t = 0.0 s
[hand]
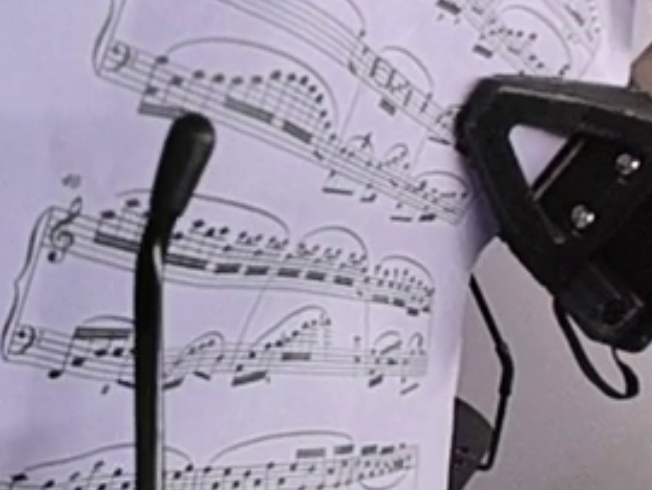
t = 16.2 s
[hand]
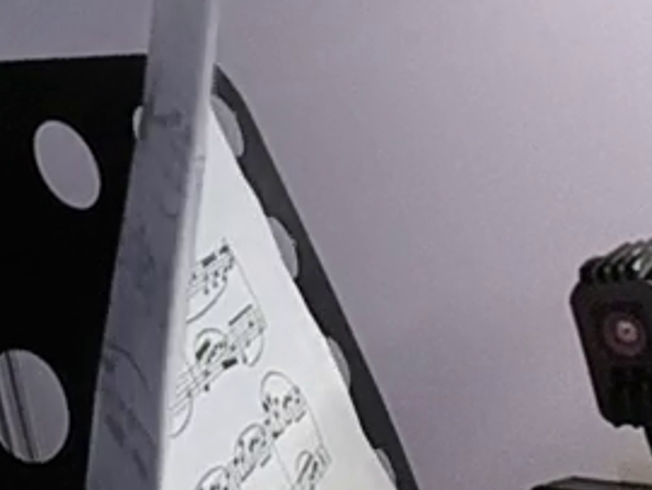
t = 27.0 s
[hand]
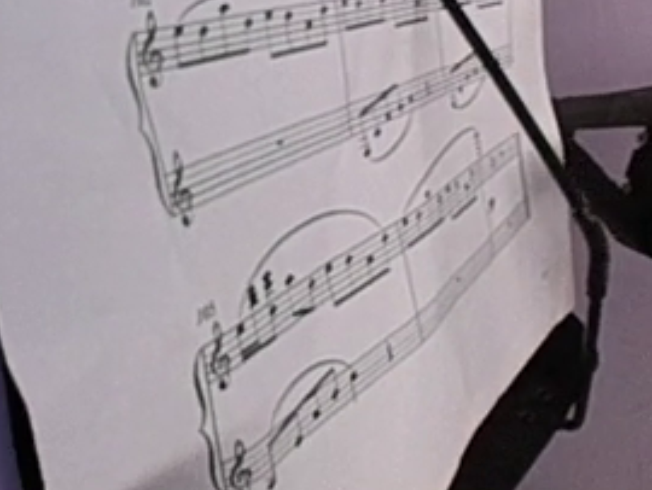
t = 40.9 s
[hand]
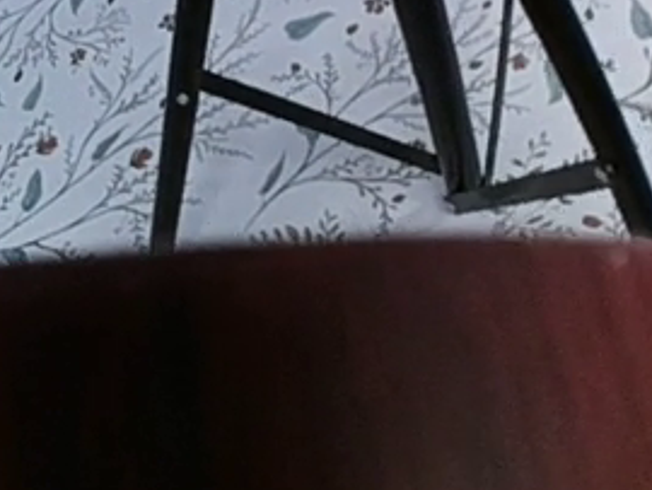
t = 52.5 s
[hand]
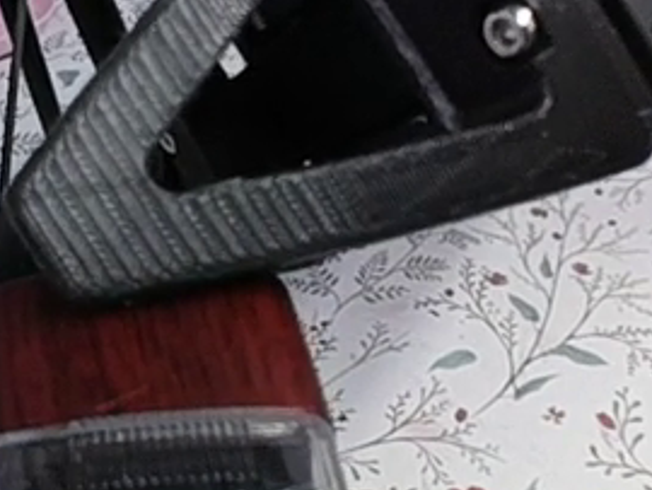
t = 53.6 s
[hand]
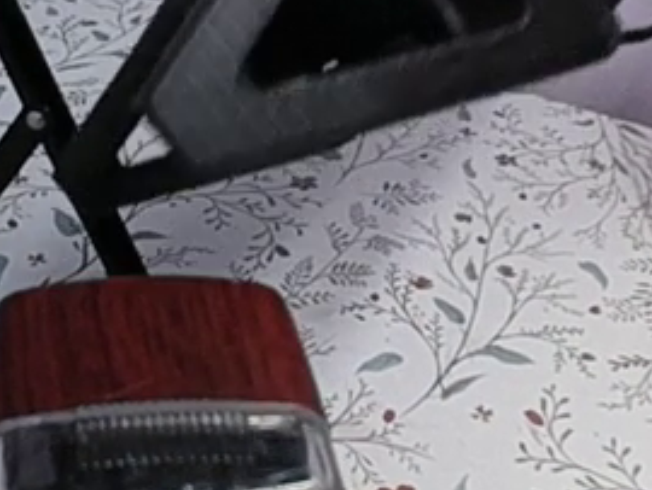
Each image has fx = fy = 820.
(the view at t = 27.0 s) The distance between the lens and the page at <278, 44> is 13.5 centimetres.
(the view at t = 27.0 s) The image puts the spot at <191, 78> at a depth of 11.8 centimetres.
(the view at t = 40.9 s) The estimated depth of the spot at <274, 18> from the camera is 50.9 centimetres.
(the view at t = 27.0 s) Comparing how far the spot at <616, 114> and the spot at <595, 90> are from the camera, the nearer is the spot at <616, 114>.
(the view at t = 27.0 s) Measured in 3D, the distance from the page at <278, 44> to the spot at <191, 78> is 2.3 centimetres.
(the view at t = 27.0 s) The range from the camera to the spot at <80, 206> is 10.3 centimetres.
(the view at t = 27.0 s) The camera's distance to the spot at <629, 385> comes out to 67.6 centimetres.
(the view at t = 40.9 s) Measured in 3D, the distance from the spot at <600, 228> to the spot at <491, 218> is 5.5 centimetres.
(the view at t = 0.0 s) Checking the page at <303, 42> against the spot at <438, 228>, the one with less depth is the page at <303, 42>.
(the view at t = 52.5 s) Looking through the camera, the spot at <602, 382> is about 38.7 centimetres away.
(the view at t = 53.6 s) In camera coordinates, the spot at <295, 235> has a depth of 47.7 centimetres.
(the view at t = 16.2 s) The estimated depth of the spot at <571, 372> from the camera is 68.4 centimetres.
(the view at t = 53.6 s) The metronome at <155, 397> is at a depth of 8.1 centimetres.
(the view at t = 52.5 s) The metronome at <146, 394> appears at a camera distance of 8.1 centimetres.
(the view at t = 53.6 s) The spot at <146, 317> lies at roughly 9.1 centimetres from the camera.
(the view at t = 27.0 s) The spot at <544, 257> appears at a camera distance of 24.1 centimetres.
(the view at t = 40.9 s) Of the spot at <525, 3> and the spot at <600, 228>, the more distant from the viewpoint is the spot at <600, 228>.
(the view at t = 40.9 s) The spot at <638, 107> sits 41.1 centimetres from the camera.
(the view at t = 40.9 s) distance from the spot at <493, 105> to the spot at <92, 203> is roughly 23.9 centimetres
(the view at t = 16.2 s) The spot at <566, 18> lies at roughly 63.5 centimetres from the camera.
